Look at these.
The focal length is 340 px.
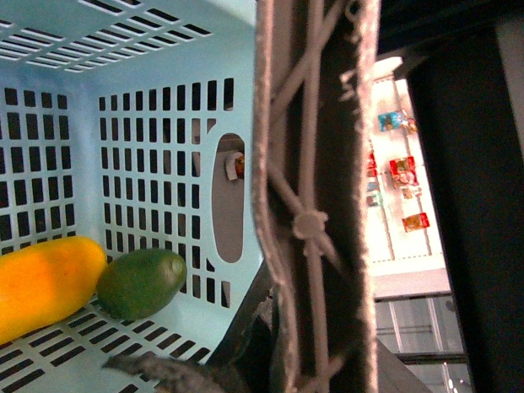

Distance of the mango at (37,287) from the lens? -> Somewhere near 10.3 inches.
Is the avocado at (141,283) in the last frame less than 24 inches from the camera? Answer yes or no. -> yes
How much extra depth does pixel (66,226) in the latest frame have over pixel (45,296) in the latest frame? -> Estimated 2.2 inches.
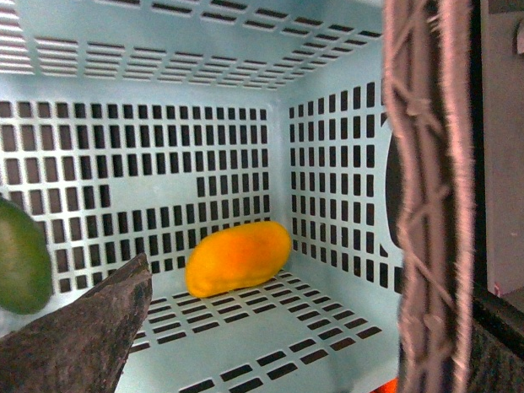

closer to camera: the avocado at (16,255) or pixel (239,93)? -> The avocado at (16,255) is closest.
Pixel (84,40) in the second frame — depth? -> I'd estimate 8.7 inches.
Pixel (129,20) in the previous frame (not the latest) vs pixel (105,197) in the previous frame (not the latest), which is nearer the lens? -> Looks like pixel (129,20) in the previous frame (not the latest).
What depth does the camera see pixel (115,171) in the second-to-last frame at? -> I'd estimate 13.0 inches.
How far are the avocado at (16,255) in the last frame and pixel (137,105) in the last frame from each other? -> approx 6.5 inches
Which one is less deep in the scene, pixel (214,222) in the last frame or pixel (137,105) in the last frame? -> pixel (137,105) in the last frame
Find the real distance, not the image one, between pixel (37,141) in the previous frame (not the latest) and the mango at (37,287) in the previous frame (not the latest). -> The distance is about 5.1 inches.
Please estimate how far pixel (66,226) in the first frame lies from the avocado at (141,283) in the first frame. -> About 4.3 inches.
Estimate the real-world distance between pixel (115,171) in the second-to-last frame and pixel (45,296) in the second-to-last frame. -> Somewhere around 5.0 inches.
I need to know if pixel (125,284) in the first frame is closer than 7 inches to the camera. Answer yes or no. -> no
